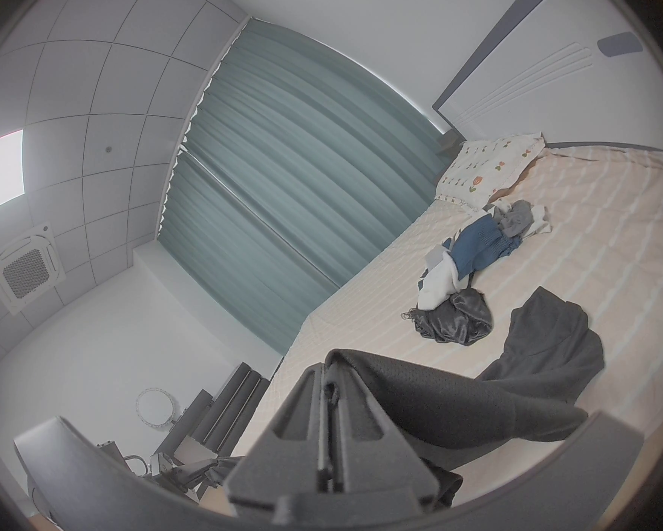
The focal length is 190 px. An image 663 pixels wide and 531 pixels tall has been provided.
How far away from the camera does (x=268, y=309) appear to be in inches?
98.84

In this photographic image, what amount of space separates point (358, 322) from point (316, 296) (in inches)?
51.46

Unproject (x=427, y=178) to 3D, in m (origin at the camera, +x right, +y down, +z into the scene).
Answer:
(0.818, -0.725, 1.472)

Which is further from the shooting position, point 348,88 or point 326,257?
point 326,257

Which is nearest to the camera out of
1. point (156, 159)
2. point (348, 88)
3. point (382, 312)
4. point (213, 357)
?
point (382, 312)

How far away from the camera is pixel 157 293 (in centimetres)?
229.4

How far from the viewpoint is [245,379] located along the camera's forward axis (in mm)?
2327

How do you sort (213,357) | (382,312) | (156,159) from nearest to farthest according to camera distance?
(382,312) → (156,159) → (213,357)

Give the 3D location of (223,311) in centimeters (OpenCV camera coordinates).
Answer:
(-165.6, 71.0, 270.8)

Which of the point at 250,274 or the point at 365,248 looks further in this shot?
the point at 250,274

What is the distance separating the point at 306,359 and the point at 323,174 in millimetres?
1481

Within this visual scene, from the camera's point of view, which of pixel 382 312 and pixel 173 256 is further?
pixel 173 256

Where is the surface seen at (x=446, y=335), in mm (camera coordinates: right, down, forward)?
(289, 174, 434)

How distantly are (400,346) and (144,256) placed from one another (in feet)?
11.52

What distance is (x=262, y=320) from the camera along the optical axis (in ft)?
8.66

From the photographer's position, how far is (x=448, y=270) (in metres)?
0.49

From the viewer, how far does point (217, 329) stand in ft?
8.17

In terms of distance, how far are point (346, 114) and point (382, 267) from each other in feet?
4.25

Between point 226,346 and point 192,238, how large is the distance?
62.35 inches

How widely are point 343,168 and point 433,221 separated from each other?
0.94 metres

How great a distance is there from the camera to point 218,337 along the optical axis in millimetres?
2434

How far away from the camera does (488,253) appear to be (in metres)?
0.46

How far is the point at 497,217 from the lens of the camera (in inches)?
17.94
